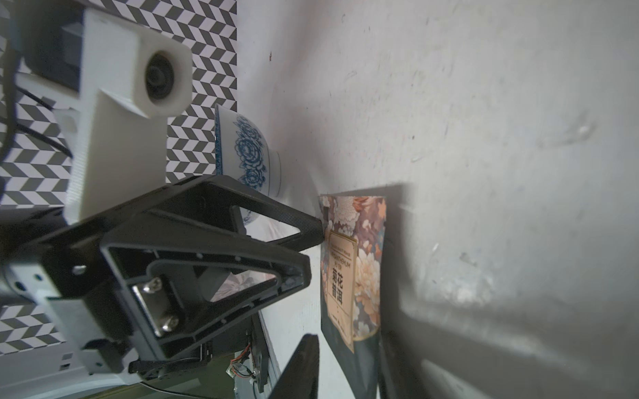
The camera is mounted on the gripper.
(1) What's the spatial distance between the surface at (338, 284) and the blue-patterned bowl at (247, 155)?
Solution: 13.2 cm
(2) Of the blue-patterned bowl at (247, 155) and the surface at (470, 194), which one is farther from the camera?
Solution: the blue-patterned bowl at (247, 155)
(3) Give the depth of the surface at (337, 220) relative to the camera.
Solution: 11.5 cm
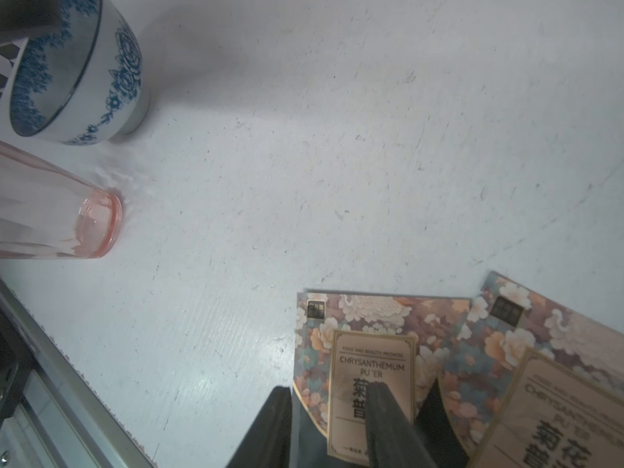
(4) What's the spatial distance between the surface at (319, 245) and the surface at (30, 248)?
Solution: 19.6 cm
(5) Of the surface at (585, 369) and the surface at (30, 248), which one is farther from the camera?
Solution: the surface at (30, 248)
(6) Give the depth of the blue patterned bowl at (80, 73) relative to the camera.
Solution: 17.2 cm
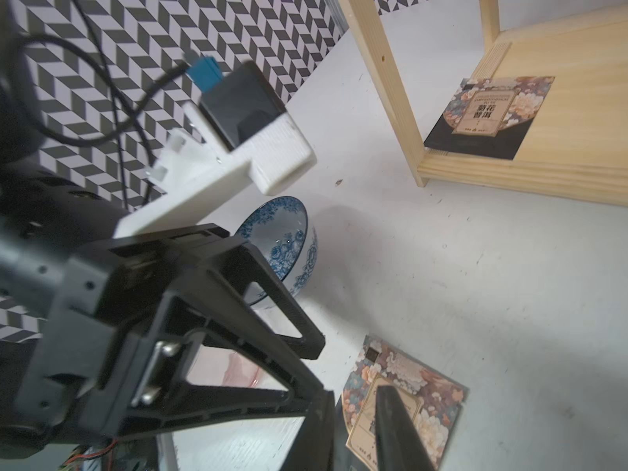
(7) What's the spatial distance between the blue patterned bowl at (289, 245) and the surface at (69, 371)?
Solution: 20.3 cm
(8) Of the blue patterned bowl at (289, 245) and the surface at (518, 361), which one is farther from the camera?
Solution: the blue patterned bowl at (289, 245)
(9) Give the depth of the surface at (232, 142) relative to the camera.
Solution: 11.7 cm
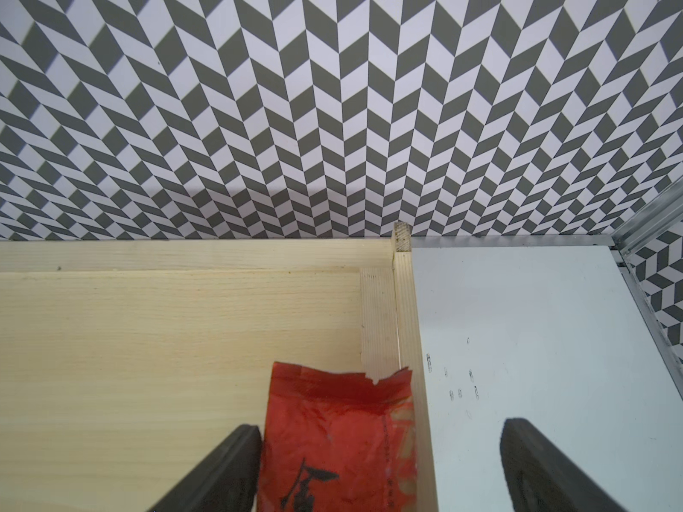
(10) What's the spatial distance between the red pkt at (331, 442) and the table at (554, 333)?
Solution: 40.6 cm
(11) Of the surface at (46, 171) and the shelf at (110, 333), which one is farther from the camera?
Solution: the surface at (46, 171)
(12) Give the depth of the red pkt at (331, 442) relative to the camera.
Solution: 8.2 cm
